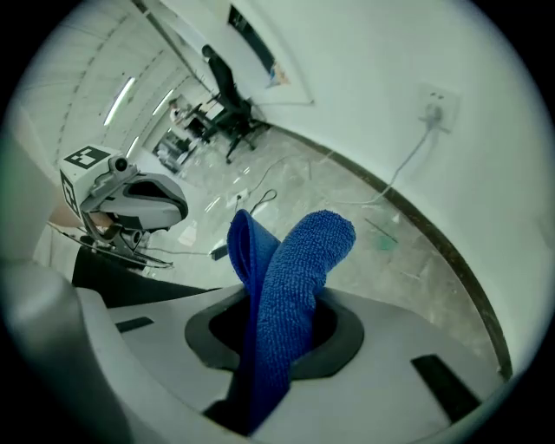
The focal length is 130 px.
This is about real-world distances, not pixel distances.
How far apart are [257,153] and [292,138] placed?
1.254 feet

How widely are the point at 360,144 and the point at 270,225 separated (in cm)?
60.7

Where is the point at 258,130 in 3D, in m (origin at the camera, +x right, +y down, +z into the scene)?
(-0.236, -1.130, 1.473)

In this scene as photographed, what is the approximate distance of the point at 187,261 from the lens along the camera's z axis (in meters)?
1.104

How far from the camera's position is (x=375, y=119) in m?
0.291

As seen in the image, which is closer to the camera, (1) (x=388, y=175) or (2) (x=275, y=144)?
(1) (x=388, y=175)

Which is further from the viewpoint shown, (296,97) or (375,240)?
(296,97)

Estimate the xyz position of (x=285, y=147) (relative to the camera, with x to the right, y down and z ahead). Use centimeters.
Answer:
(7.0, -60.7, 103.1)

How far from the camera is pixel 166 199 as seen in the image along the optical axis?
0.111m

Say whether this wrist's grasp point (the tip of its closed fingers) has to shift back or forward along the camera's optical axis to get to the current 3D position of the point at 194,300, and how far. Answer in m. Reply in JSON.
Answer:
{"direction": "back", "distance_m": 0.047}

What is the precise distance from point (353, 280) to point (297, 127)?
988mm

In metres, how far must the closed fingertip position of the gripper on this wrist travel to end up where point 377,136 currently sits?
0.530

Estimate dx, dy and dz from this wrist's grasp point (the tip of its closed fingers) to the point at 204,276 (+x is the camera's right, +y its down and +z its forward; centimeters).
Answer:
(-55.9, 38.7, 78.5)

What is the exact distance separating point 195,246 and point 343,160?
1.363 meters

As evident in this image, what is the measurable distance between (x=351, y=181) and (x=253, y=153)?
1.038m

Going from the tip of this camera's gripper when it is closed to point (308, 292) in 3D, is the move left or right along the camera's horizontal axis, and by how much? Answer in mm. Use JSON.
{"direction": "right", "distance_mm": 23}

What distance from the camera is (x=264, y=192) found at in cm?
91.9

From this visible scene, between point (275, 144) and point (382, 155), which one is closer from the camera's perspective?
point (382, 155)

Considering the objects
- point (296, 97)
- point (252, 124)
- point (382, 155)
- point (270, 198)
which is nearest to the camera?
point (382, 155)

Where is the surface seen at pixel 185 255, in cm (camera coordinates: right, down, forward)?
(-95.7, 37.4, 117.4)

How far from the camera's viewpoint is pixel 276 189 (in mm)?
869

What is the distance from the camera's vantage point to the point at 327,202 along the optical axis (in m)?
0.634

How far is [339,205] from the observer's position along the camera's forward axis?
595 millimetres

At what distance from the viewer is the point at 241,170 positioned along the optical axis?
1.244 metres

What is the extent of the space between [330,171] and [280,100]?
594 mm

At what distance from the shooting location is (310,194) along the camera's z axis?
0.710 m

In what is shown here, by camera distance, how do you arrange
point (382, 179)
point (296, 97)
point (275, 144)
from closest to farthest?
point (382, 179), point (296, 97), point (275, 144)
